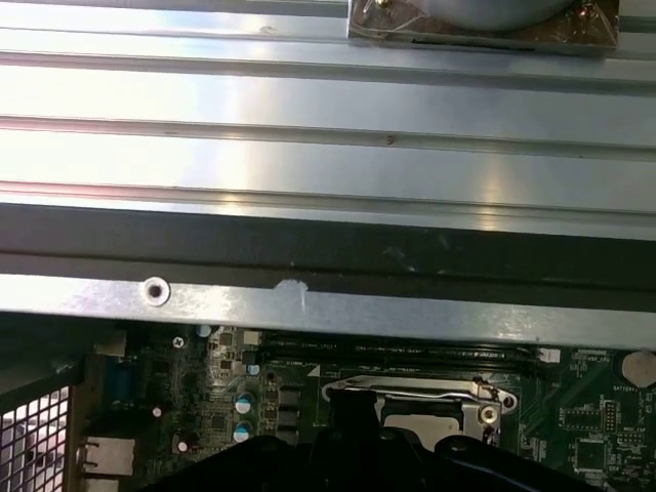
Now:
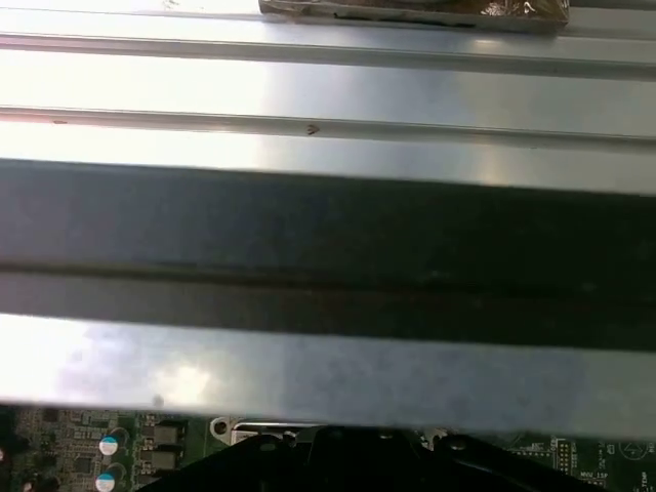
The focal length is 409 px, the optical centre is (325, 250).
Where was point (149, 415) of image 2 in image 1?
[271, 382]
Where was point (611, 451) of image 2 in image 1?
[649, 410]
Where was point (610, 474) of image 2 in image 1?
[647, 428]
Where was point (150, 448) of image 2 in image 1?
[272, 409]
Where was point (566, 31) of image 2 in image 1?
[615, 54]
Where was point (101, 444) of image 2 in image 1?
[237, 404]
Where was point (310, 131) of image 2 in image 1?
[388, 142]
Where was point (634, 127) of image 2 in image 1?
out of view
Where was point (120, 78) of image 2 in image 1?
[225, 95]
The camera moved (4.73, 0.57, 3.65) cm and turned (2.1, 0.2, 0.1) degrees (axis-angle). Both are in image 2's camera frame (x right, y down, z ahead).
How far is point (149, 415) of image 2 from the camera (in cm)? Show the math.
Match in image 1: (271, 382)
Lens distortion: small
Without the rotation = (271, 382) rotated by (-2.1, -0.2, -0.1) degrees = (269, 399)
Disparity in x = 269 - 149 = 120 px
Pixels from centre = 269 - 325 = -56 px
Depth = (focal length * move right - pixels from centre * move ahead) / disparity = (409 * 4.73 - (-56) * 3.65) / 120 = (1934.57 - (-204.4)) / 120 = 2138.97 / 120 = 17.8 cm
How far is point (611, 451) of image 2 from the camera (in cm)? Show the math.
Match in image 1: (649, 410)
Lens distortion: small
Without the rotation = (649, 410) rotated by (-2.1, -0.2, -0.1) degrees = (652, 426)
Disparity in x = 652 - 611 = 41 px
Pixels from centre = 652 - 325 = 327 px
Depth = (focal length * move right - pixels from centre * move ahead) / disparity = (409 * 4.73 - 327 * 3.65) / 41 = (1934.57 - 1193.55) / 41 = 741.02 / 41 = 18.1 cm
